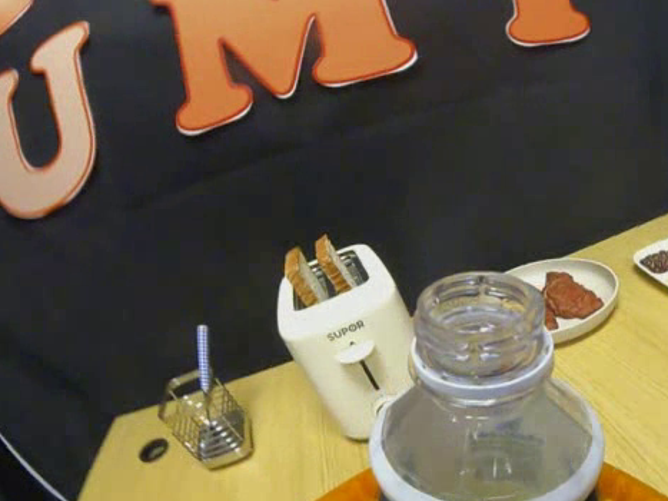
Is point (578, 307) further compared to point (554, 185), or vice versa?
point (554, 185)

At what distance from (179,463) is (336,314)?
0.35m

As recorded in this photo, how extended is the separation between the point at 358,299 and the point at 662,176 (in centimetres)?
68.7

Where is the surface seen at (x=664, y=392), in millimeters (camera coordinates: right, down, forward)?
(294, 154, 333)

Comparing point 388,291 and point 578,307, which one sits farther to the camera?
point 578,307

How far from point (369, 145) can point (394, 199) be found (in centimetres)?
9.9

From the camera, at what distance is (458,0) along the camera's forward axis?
24.20 inches

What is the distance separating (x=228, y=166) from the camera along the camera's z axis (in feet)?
2.16

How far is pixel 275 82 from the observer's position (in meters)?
0.63

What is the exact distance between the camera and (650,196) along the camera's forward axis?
2.358 feet

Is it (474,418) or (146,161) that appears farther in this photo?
(146,161)

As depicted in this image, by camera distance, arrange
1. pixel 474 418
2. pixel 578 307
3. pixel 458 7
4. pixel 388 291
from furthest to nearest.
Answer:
pixel 458 7 > pixel 578 307 > pixel 388 291 > pixel 474 418

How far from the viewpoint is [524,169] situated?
2.266ft

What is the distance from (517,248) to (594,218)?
0.531ft

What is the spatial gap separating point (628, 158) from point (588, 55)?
0.749 ft

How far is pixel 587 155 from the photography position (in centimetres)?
69.1

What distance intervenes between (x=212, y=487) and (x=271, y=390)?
184 millimetres

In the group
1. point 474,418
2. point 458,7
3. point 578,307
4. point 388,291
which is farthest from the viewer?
point 458,7

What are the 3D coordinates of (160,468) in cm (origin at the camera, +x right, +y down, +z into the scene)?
(-25.5, 31.2, 53.0)

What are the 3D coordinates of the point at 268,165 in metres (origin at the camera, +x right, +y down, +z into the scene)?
(-0.099, -0.137, 0.662)

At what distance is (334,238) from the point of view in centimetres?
69.5

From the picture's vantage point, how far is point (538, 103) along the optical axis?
26.15 inches

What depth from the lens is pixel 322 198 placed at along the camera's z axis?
68.0 centimetres
